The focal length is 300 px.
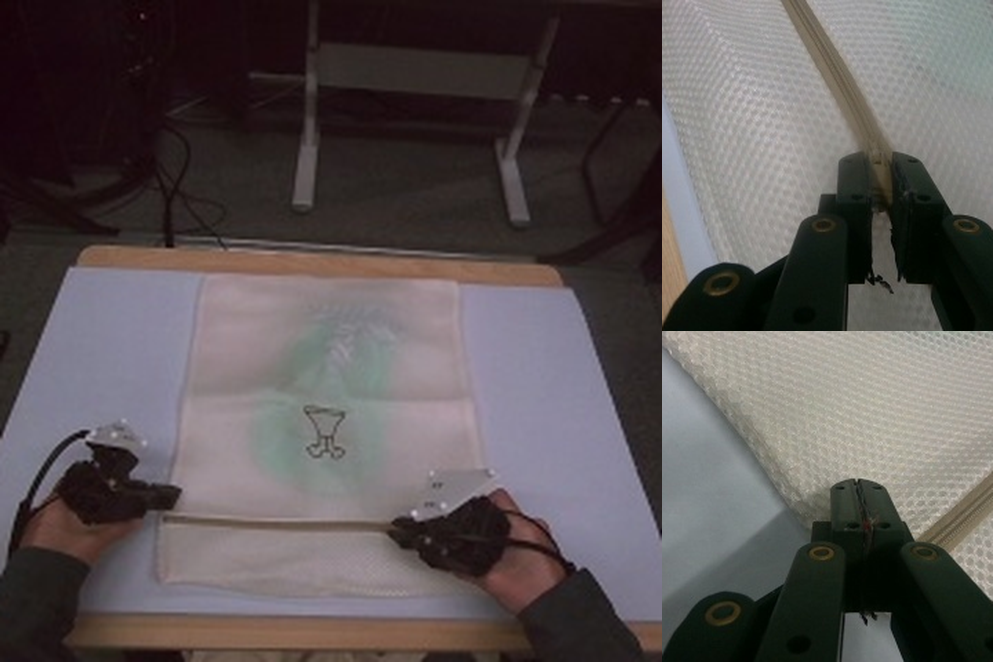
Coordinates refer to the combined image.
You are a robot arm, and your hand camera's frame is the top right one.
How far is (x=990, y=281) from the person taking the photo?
50 millimetres

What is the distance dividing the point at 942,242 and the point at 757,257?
2.40 inches

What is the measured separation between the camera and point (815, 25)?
13.5cm

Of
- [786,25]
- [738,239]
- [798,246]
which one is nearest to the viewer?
[798,246]

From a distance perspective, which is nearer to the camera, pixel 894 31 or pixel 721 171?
pixel 721 171

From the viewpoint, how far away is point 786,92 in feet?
0.390

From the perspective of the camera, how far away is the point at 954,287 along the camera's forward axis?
0.206ft

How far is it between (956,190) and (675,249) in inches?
5.09

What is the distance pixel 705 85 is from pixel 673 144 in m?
0.039

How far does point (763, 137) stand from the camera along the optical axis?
0.366ft

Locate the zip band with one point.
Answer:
(839, 76)

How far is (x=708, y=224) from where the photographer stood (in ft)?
0.373

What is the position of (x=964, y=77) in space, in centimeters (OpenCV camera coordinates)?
(6.7, -4.3, 14.2)

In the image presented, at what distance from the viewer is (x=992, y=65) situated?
14.3cm

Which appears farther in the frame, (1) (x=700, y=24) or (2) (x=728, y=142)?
(1) (x=700, y=24)

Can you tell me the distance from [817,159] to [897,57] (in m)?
0.069

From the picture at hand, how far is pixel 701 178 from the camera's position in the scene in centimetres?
12.0

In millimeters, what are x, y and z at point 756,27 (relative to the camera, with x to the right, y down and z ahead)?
(-33, -65, 142)
